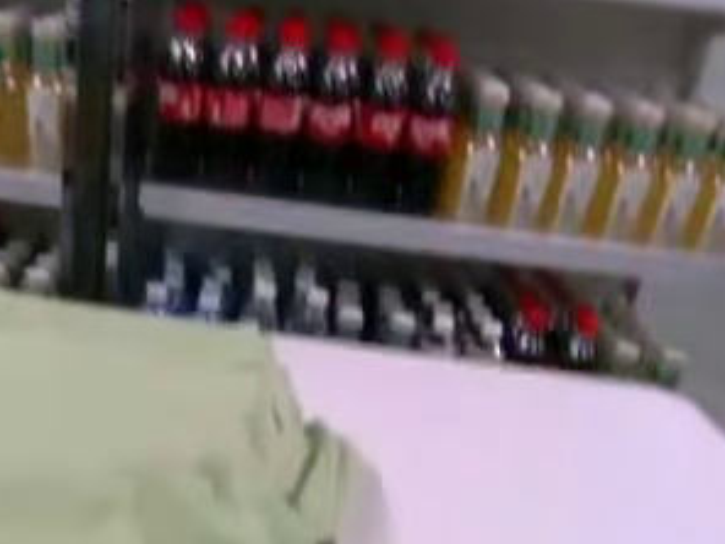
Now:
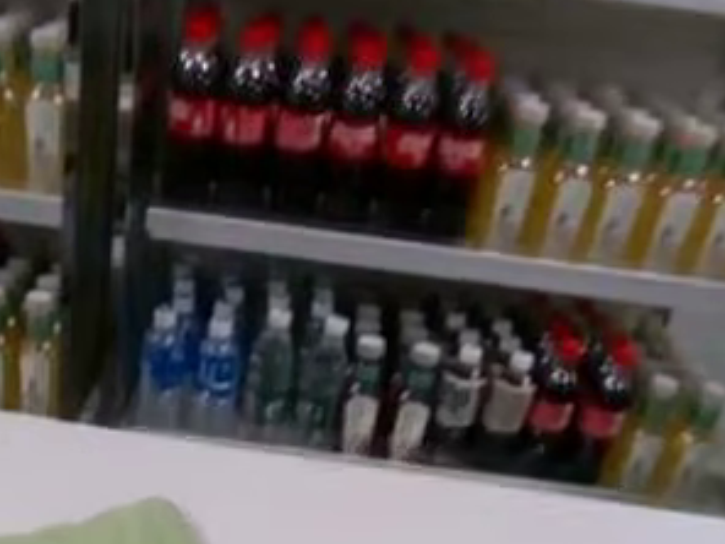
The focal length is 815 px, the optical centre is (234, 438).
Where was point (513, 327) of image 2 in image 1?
[484, 299]
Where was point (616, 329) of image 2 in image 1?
[580, 302]
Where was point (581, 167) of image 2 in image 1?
[542, 146]
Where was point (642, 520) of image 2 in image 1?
[567, 388]
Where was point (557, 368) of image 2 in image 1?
[525, 336]
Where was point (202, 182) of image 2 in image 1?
[190, 161]
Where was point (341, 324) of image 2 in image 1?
[323, 297]
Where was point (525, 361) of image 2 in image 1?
[495, 330]
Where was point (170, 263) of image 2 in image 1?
[162, 246]
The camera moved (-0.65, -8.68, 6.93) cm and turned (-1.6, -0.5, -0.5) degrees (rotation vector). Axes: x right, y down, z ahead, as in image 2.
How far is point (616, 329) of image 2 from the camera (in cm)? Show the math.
In image 1: (580, 302)
Lens distortion: small
With the camera's turn undone = (580, 302) rotated by (1.6, 0.5, 0.5) degrees = (591, 281)
Disparity in y = 281 - 329 = -48 px
Pixels from centre = 281 - 438 = -157 px
Depth = (focal length * move down - pixels from centre * move ahead) / disparity = (815 * (-8.68) - (-157) * 6.93) / (-48) = (-7074.2 - (-1088.01)) / (-48) = -5986.19 / (-48) = 124.7 cm
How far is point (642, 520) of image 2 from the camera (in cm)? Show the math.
In image 1: (567, 388)
Lens distortion: small
With the camera's turn undone = (567, 388) rotated by (1.6, 0.5, 0.5) degrees = (577, 368)
Disparity in y = 368 - 520 = -152 px
Pixels from centre = 368 - 438 = -70 px
Depth = (focal length * move down - pixels from centre * move ahead) / disparity = (815 * (-8.68) - (-70) * 6.93) / (-152) = (-7074.2 - (-485.1)) / (-152) = -6589.1 / (-152) = 43.3 cm
